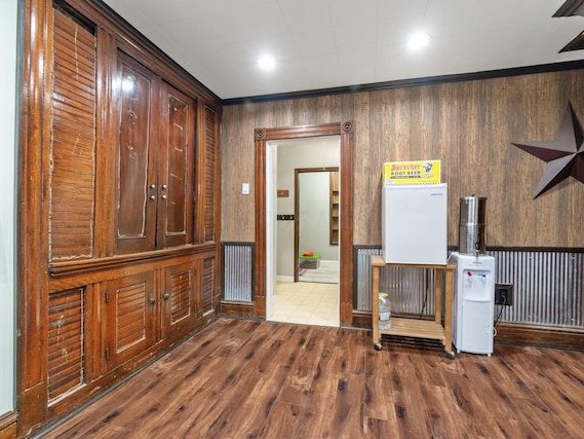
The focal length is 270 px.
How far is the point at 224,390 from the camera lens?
6.05 feet

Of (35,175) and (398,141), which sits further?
(398,141)

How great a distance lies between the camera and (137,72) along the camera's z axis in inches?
83.0

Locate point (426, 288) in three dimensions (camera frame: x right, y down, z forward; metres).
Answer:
(1.35, 0.69, 2.68)

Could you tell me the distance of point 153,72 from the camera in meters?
2.26

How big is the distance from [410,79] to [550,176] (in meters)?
1.54

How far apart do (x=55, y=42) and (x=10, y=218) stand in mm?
986

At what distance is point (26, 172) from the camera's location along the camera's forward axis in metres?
1.42

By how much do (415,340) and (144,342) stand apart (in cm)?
232

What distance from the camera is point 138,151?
211cm

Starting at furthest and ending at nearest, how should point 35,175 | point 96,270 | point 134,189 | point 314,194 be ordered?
1. point 314,194
2. point 134,189
3. point 96,270
4. point 35,175

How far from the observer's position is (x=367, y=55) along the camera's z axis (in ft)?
7.33

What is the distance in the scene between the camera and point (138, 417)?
63.1 inches

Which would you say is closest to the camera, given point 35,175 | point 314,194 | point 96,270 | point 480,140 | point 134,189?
point 35,175

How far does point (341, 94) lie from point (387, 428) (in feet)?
9.27

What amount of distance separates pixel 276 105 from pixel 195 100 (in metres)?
0.85

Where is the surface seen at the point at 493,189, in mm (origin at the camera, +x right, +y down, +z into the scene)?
(1899, -280, 2495)

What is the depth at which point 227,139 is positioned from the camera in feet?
10.6

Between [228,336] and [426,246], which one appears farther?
[228,336]

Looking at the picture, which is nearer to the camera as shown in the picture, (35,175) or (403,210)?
(35,175)

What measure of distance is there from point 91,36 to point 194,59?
0.79 metres

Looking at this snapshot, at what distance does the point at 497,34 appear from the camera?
195 centimetres

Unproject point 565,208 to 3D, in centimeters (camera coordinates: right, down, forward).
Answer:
(244, -10, 234)
